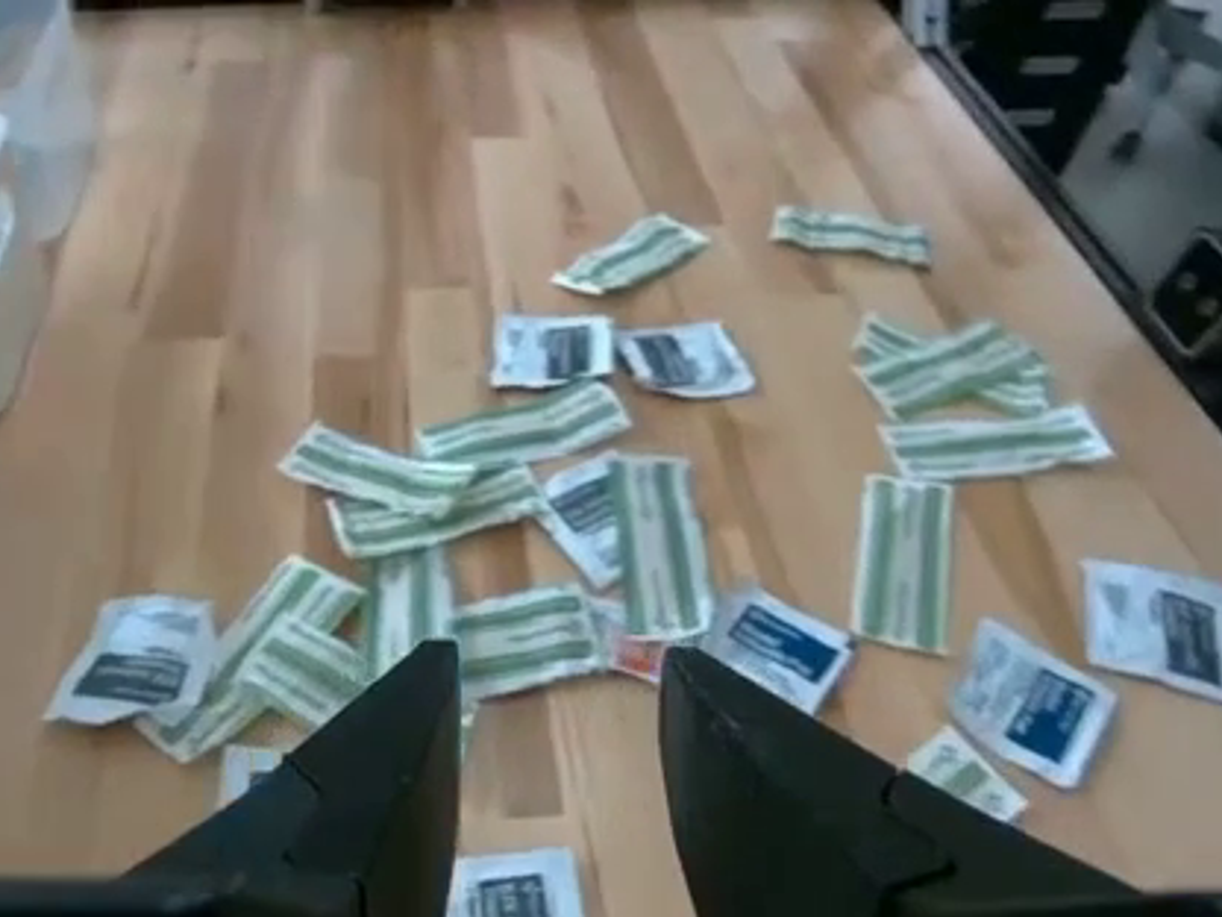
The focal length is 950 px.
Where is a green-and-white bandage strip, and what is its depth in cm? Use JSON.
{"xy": [533, 430], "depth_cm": 41.4}
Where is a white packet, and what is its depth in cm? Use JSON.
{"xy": [1029, 706], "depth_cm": 33.0}
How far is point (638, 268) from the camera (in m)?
0.485
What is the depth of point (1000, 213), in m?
0.523
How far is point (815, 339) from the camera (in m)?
0.455
